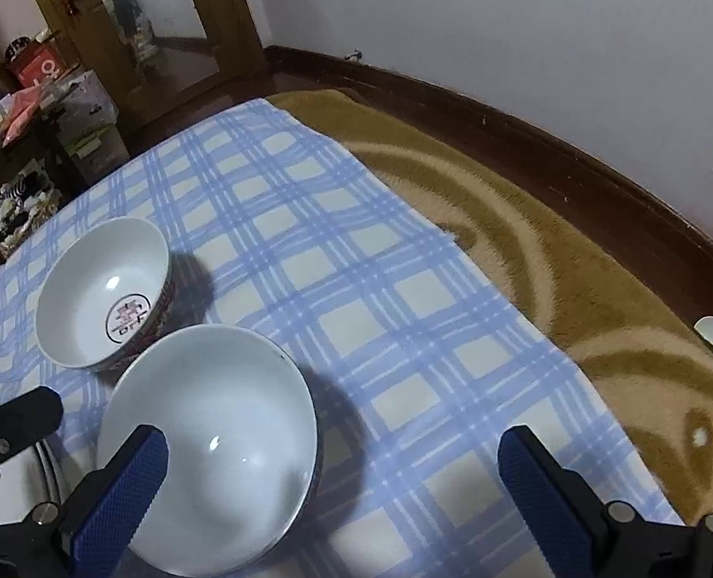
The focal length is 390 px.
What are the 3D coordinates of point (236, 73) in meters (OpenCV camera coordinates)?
(-0.628, -1.182, 1.832)

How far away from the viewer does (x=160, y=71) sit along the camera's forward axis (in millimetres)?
1627

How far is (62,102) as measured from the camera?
957 mm

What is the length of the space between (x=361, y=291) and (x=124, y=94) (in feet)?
6.417

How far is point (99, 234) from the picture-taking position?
0.799ft

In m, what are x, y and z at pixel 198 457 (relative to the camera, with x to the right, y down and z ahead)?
(-0.083, 0.089, 0.183)

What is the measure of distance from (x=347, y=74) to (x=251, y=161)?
4.533ft

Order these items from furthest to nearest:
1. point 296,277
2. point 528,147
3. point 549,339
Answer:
point 528,147
point 296,277
point 549,339

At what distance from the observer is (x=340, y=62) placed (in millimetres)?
1469

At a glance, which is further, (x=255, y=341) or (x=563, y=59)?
(x=563, y=59)

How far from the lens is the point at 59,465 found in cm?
18.0

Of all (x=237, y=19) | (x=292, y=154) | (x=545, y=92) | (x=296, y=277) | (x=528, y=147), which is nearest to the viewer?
(x=296, y=277)

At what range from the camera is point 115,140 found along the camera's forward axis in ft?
4.347

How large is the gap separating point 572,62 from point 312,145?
30.73 inches

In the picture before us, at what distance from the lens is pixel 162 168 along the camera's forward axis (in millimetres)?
385

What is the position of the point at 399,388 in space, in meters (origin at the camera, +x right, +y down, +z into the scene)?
(0.022, 0.050, 0.195)

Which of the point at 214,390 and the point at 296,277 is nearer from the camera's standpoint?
the point at 214,390

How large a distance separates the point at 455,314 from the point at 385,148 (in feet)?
0.606

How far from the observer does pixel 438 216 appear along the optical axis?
0.280 metres

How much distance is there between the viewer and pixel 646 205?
75.4 centimetres

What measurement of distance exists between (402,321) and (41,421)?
0.614ft

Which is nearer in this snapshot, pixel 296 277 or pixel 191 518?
pixel 191 518

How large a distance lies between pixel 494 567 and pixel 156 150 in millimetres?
511
